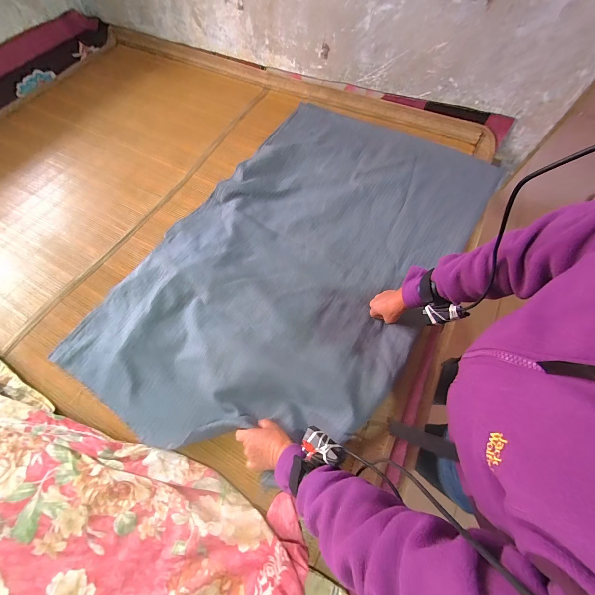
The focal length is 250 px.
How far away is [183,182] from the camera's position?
866 mm

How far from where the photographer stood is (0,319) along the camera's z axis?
25.55 inches

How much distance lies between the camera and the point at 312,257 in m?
0.712

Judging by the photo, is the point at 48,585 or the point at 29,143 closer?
the point at 48,585

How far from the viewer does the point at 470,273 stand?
0.396 metres

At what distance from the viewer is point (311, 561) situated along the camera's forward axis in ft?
1.450

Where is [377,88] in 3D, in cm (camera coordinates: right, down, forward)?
(27.7, -72.2, 86.7)

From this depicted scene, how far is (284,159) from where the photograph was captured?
0.866 metres

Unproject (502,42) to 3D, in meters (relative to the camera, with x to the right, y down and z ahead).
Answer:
(0.533, -0.664, 0.652)

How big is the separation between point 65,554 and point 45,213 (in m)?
0.901

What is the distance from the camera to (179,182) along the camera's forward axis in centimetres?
86.7

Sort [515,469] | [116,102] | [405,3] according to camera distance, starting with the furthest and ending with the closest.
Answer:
1. [116,102]
2. [405,3]
3. [515,469]

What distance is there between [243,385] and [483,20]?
1.076 m

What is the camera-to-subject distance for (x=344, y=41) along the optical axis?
0.825 metres

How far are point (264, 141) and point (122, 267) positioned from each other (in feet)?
2.155

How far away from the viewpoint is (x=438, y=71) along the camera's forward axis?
2.485 ft

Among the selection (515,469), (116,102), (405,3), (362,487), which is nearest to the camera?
(515,469)

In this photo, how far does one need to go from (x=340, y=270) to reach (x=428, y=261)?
0.251 meters

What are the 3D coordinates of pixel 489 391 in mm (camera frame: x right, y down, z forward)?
(166, 81, 216)

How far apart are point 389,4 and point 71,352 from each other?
48.91 inches

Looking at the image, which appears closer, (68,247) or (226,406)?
(226,406)

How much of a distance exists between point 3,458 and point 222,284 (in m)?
0.543

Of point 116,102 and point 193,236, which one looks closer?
point 193,236
